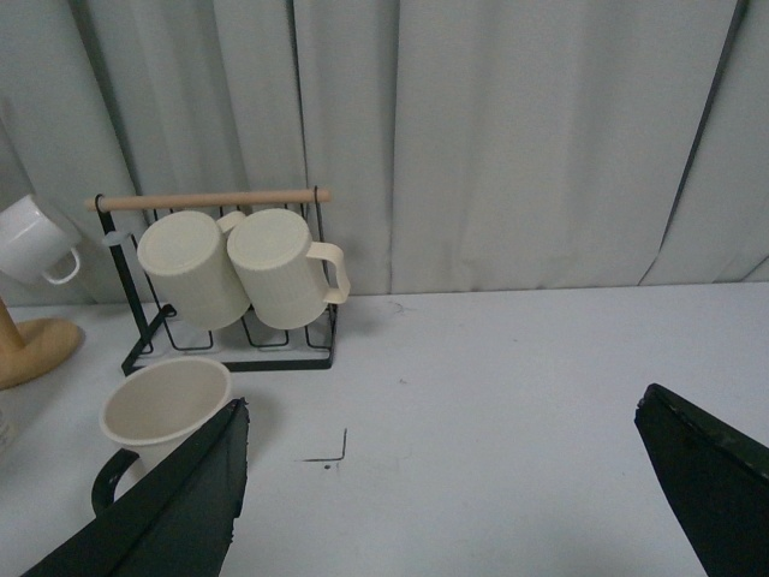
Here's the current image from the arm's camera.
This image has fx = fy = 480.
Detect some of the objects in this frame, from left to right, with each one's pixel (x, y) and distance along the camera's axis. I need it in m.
wooden mug stand: [29, 350], 0.528 m
white mug: [34, 235], 0.467 m
white mug: [160, 405], 0.390 m
white mug: [184, 254], 0.413 m
black wire dish rack: [248, 344], 0.535 m
white mug: [273, 253], 0.414 m
gray curtain: [458, 144], 0.507 m

